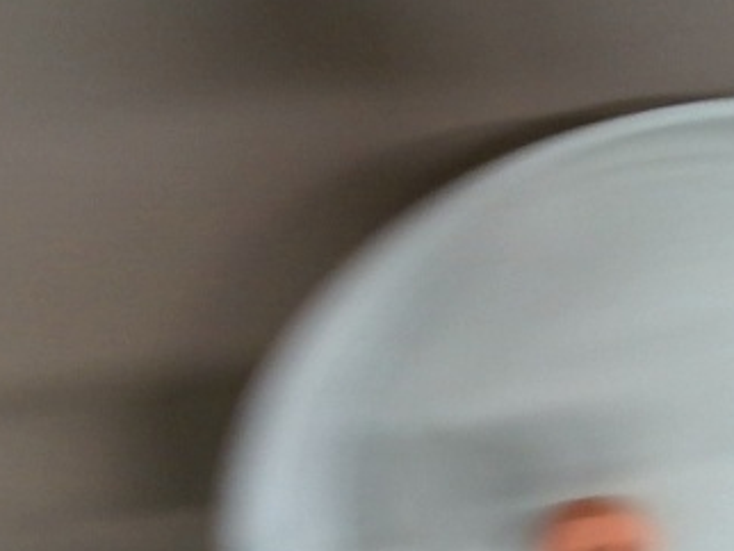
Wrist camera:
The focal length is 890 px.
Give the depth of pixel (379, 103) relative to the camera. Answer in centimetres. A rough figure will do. Roughly 18 cm
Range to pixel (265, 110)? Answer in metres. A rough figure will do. Roughly 0.18 m
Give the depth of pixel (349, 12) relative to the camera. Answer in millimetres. Roughly 173 mm
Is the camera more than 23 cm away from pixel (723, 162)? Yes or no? No
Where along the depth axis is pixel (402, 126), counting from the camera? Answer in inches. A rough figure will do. Roughly 7 in
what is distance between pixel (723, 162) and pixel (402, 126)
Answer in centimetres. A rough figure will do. Roughly 6 cm
